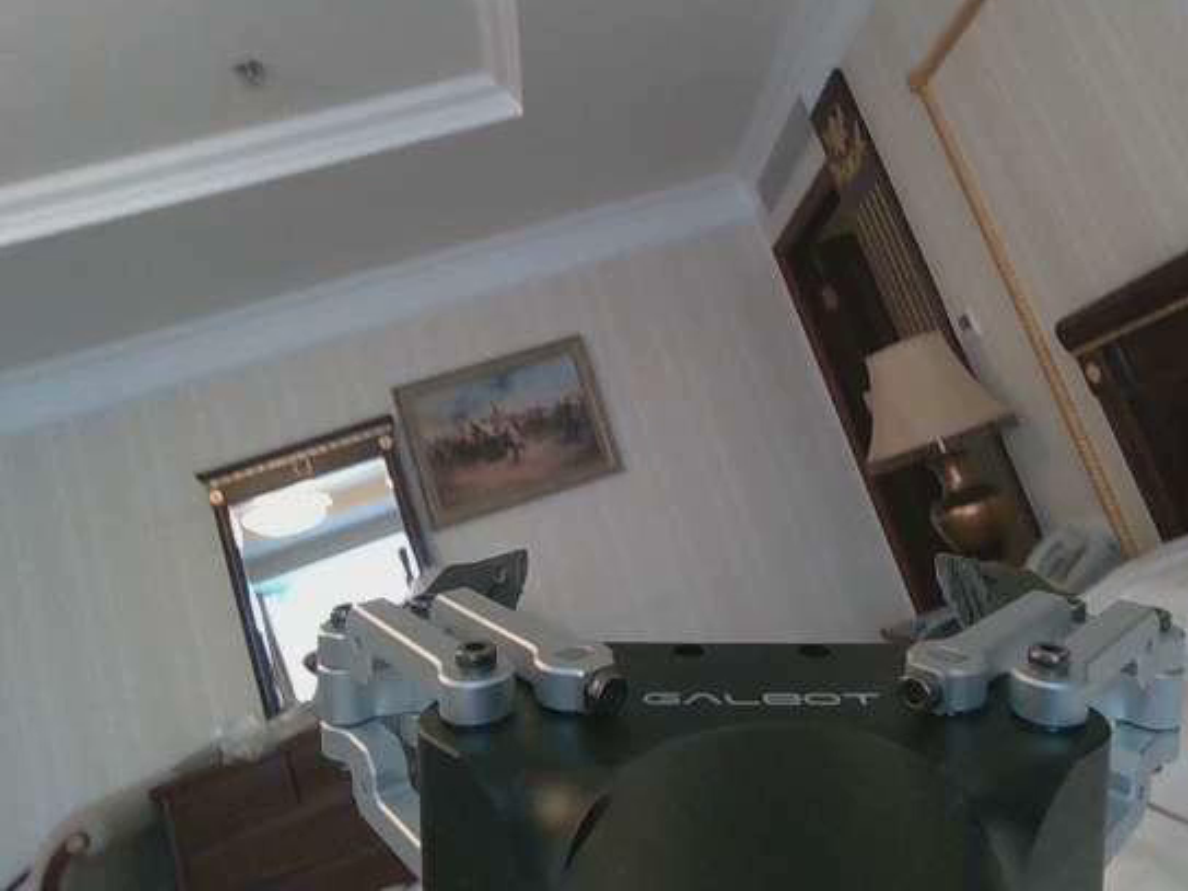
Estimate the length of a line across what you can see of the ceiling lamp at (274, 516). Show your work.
Actual size ≈ 33.1 cm
Edges: (243, 526), (331, 499)
Apparent size = √((331 - 243)² + (526 - 499)²) = 92 px
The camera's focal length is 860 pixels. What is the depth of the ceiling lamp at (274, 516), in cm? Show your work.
Depth = focal length × actual size / apparent size = 860 × 33.1 / 92 = 309.4 cm
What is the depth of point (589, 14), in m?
2.45
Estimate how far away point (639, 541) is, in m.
3.45
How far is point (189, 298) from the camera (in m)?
3.16
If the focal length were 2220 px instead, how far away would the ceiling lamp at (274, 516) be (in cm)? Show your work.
Depth = focal length × actual size / apparent size = 2220 × 33.1 / 92 = 798.7 cm
